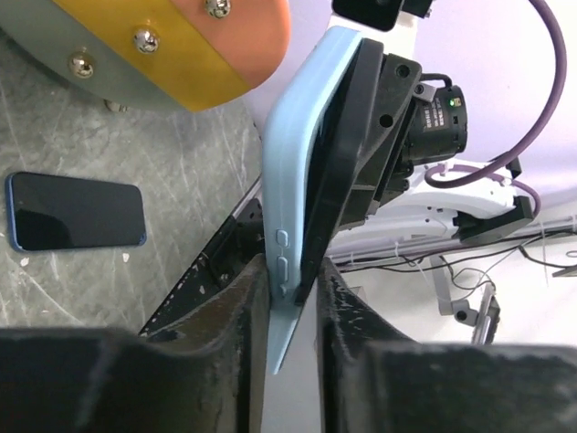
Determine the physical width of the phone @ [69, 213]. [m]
0.069
